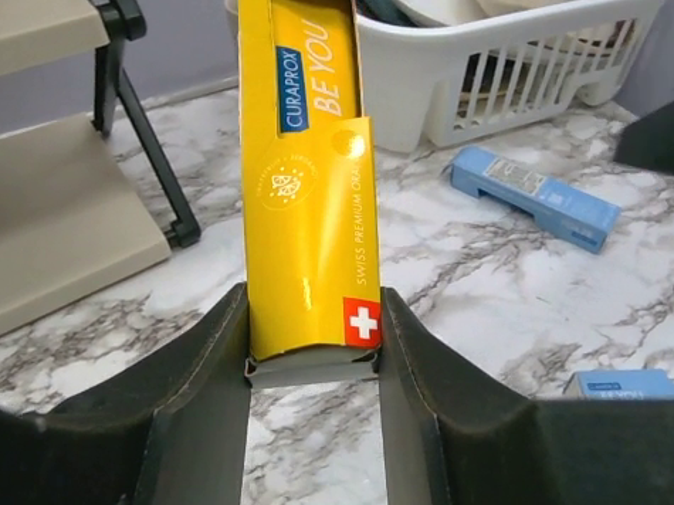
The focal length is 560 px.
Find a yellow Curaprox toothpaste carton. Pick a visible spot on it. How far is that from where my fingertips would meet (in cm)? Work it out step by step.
Where the fingertips would meet: pixel (320, 301), depth ≈ 14.9 cm
Yellow Curaprox toothpaste carton: pixel (307, 166), depth ≈ 14.0 cm
Ahead = object depth - fingertip depth = 14.0 - 14.9 = -0.9 cm
Right of the fingertips ≈ -0.3 cm
Down from the fingertips ≈ -3.5 cm
Distance = sqrt(ahead^2 + right^2 + down^2) = sqrt((-0.9)^2 + (-0.3)^2 + (-3.5)^2) = 3.6 cm
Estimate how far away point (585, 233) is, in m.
0.507
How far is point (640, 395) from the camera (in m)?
0.392
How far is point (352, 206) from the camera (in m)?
0.137
